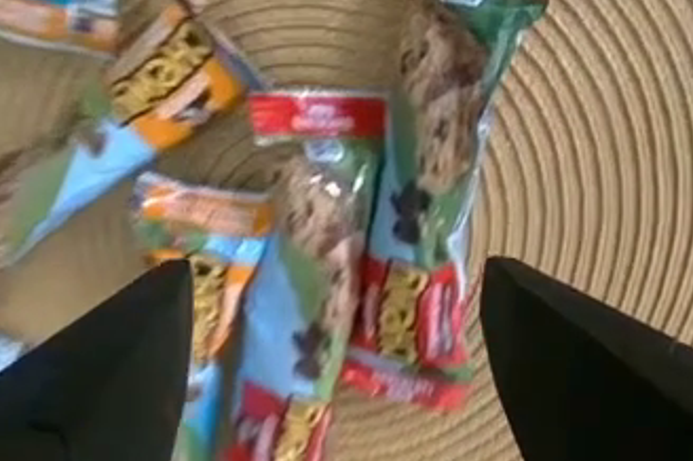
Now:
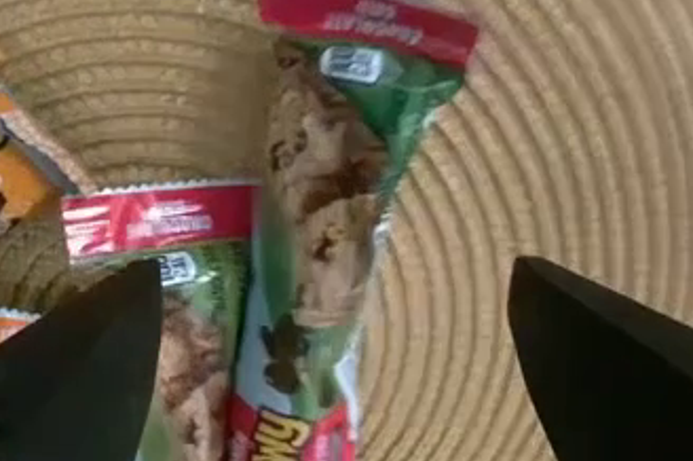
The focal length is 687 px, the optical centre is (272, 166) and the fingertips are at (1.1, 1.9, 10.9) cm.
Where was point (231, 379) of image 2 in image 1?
[366, 238]
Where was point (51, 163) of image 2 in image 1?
[244, 67]
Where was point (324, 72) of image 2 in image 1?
[441, 0]
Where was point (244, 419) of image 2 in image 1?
[376, 272]
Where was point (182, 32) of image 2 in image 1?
out of view
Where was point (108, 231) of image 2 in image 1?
[282, 121]
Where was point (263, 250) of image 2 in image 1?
[393, 136]
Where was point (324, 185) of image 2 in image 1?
[441, 80]
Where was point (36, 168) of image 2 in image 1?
[234, 71]
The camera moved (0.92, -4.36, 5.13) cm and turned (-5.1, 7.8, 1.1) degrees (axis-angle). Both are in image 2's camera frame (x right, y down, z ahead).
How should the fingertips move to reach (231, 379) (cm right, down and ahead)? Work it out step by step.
In image 1: (366, 238)
Lens distortion: small
Without the rotation = (366, 238) rotated by (5.1, -7.8, -1.1) degrees = (272, 175)
Parallax in y = 175 - 379 = -204 px
Pixels from centre = 175 - 166 = 9 px
Depth = (focal length * move down - pixels from centre * move ahead) / parallax = (687 * (-4.36) - 9 * 5.13) / (-204) = (-2995.32 - 46.17) / (-204) = -3041.49 / (-204) = 14.9 cm
Right of the camera = (x - centre x) * depth / focal length = (231 - 272) * 14.9 / 687 = -0.9 cm
Down from the camera = (y - centre y) * depth / focal length = (379 - 166) * 14.9 / 687 = 4.6 cm
From the fingertips = (right, down, depth) - fingertips = (-0.9, 4.6, 14.9) - (1.1, 1.9, 10.9) = (-2.0, 2.7, 4.0) cm
Between the fingers? no
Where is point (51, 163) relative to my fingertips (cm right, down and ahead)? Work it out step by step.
In image 1: (244, 67)
Lens distortion: small
Without the rotation = (244, 67) rotated by (5.1, -7.8, -1.1) degrees = (145, 3)
Parallax in y = 3 - 163 = -160 px
Pixels from centre = 3 - 166 = -163 px
Depth = (focal length * move down - pixels from centre * move ahead) / parallax = (687 * (-4.36) - (-163) * 5.13) / (-160) = (-2995.32 - (-836.19)) / (-160) = -2159.13 / (-160) = 13.5 cm
Right of the camera = (x - centre x) * depth / focal length = (51 - 272) * 13.5 / 687 = -4.3 cm
Down from the camera = (y - centre y) * depth / focal length = (163 - 166) * 13.5 / 687 = -0.1 cm
From the fingertips = (right, down, depth) - fingertips = (-4.3, -0.1, 13.5) - (1.1, 1.9, 10.9) = (-5.4, -2.0, 2.6) cm
Between the fingers? no
